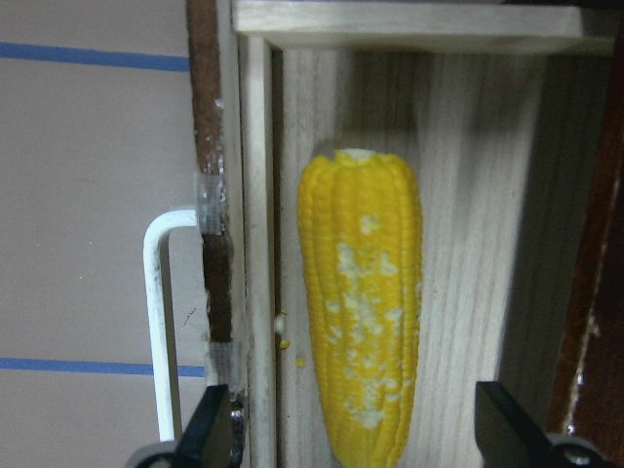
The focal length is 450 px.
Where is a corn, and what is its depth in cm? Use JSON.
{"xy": [358, 209], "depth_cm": 17.8}
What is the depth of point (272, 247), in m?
0.20
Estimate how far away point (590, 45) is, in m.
0.17
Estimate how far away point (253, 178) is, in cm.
18.0
